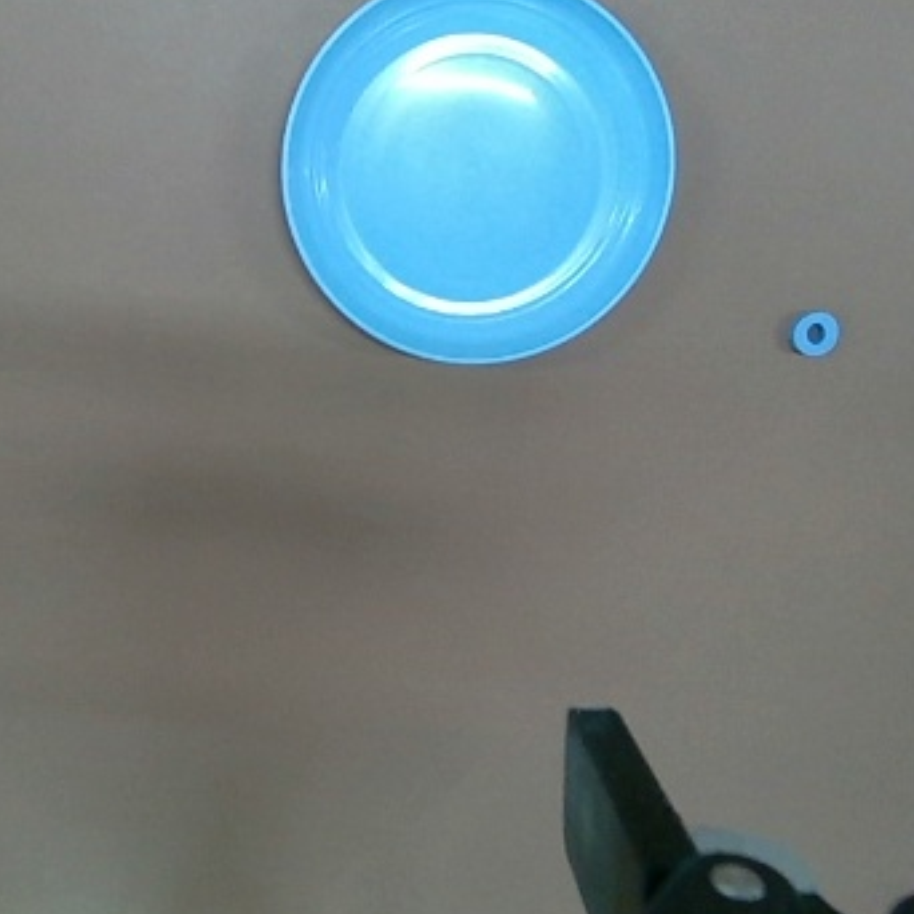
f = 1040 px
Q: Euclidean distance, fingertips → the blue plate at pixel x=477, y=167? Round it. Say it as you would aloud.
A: forty-one centimetres
